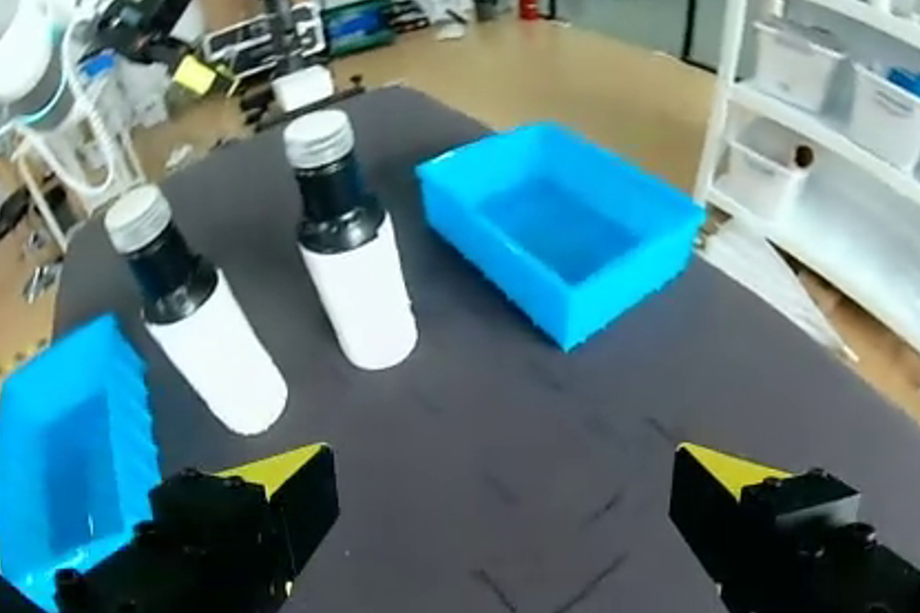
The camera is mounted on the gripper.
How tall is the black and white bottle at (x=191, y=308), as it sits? 200 mm
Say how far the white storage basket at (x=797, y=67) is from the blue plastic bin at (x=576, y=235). 1184 mm
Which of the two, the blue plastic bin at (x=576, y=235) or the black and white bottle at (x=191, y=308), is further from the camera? the blue plastic bin
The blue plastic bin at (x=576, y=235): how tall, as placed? 74 mm
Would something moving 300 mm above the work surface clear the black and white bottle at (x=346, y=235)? yes
